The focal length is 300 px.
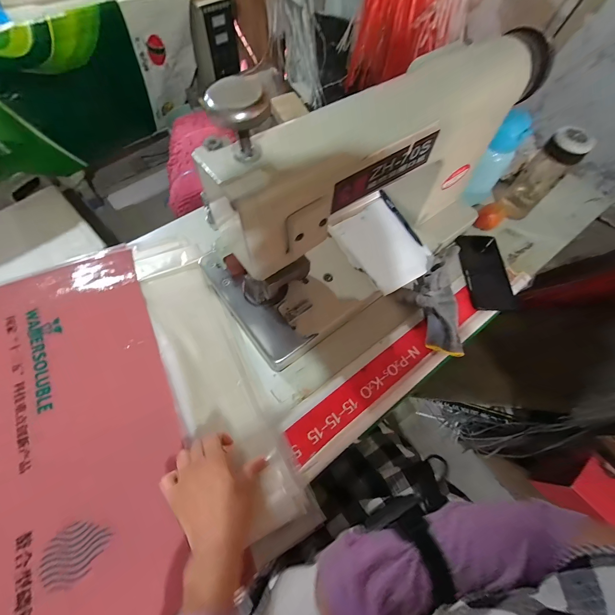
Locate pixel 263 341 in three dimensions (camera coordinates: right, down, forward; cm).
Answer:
(-6.8, 5.2, 45.7)

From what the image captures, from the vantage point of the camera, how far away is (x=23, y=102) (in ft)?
3.494

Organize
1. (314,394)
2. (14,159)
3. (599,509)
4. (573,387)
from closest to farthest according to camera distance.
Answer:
1. (314,394)
2. (599,509)
3. (573,387)
4. (14,159)

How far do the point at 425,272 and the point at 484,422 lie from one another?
0.705 metres

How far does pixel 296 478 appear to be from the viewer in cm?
41.2

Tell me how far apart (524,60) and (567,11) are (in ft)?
1.443

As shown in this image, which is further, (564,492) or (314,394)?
(564,492)

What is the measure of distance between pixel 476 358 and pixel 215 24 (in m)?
1.639

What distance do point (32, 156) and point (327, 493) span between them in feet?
5.492

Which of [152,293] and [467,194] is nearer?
[152,293]

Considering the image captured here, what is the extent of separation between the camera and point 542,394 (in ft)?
2.828

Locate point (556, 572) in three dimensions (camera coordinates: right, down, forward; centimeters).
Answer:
(19.6, 20.8, 23.3)

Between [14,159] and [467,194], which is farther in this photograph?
[14,159]

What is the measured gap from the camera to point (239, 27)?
143.9 cm

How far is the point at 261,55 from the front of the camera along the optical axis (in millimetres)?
1491

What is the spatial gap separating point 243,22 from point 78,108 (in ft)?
2.867

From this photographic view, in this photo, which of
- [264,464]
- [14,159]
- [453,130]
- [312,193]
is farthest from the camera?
[14,159]

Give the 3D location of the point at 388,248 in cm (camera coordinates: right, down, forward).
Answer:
(14.8, -10.7, 54.0)

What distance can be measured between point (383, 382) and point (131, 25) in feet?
4.900

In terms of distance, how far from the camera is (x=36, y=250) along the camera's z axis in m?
1.132

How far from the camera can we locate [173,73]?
1.300 m

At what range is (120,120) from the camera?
130.4 centimetres

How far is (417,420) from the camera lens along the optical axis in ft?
3.519
